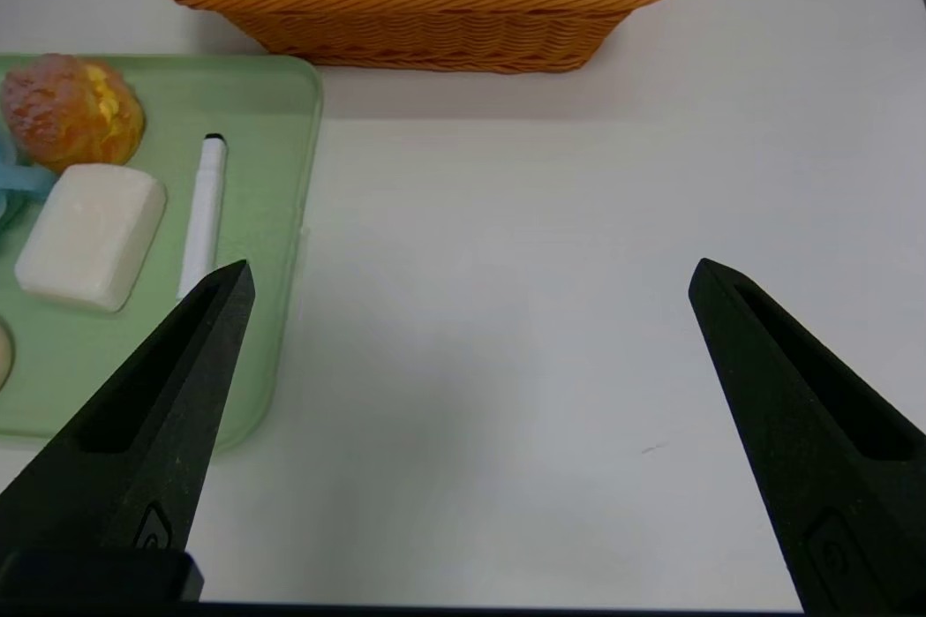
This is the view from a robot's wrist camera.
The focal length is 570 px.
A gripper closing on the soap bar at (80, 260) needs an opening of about 2.5 inches.
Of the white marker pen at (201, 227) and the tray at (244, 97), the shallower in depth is the white marker pen.
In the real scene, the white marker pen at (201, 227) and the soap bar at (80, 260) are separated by 2.7 inches, point to point.
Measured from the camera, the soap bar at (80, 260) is 12.6 inches away.
